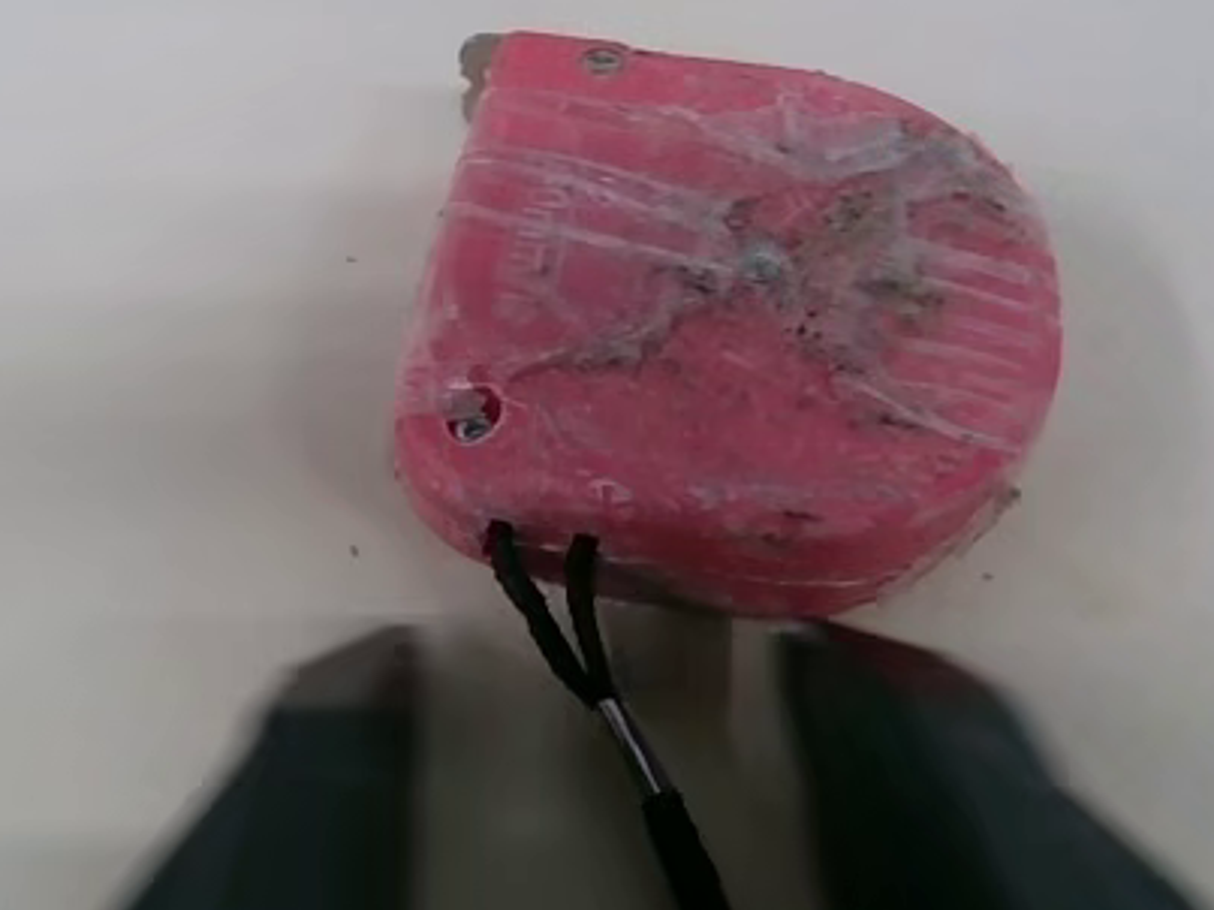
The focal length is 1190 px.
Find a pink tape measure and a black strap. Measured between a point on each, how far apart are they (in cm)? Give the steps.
Pink tape measure: at (733, 320), depth: about 10.1 cm
Black strap: at (709, 890), depth: about 9.3 cm
Offset in the image plane: about 4.6 cm
Depth offset = 10.1 - 9.3 = 0.8 cm
Straight-line distance = sqrt(offset in the image plane^2 + depth offset^2) = sqrt(4.6^2 + 0.8^2) = 4.7 cm
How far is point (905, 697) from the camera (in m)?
0.079
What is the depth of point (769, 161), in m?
0.109
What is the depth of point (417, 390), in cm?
9.5
